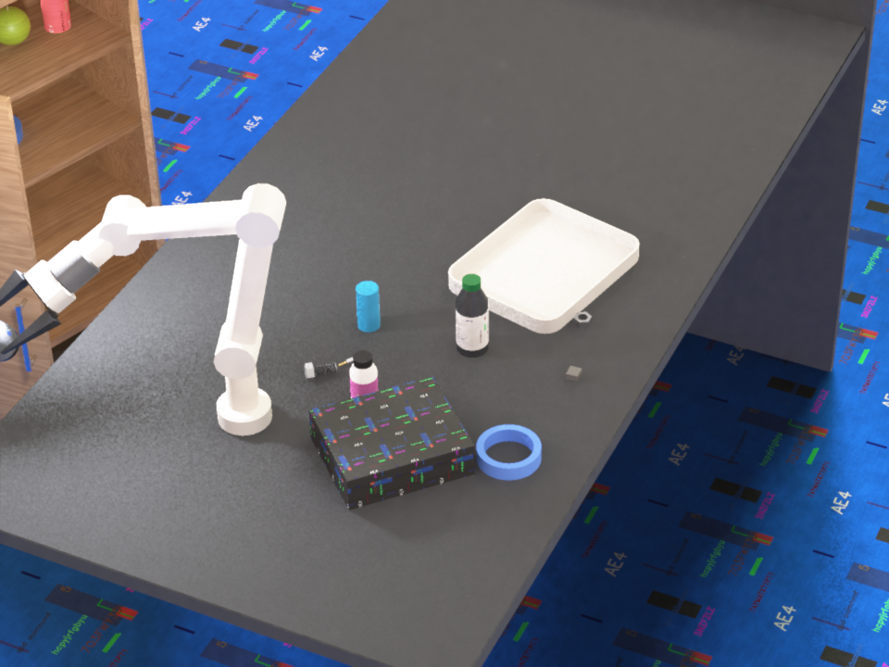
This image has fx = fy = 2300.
**Question:** Depth comparison between the bottle at pixel (363, 374) and point (594, 45): which is farther?
**Answer:** point (594, 45)

**Question:** Estimate the real-world distance between the box at pixel (392, 442) and the tray at pixel (546, 264). [meters]
**Answer:** 0.6

**Question:** What's the camera's distance to the tray at pixel (546, 264) (meters)?
**Answer:** 3.9

**Question:** So how far away from us is the box at pixel (392, 442) in this picture (meters)?
**Answer:** 3.4

**Question:** please estimate depth for point (505, 308)
[meters]
**Answer:** 3.7

**Question:** How far away does point (671, 166) sit from the point where this was shot (meters)?
**Answer:** 4.1

**Question:** farther from camera: point (297, 509) or point (156, 205)?
**Answer:** point (156, 205)

**Question:** What is the direct line distance between point (505, 308) and the bottle at pixel (363, 374) (meters)?
**Answer:** 0.3

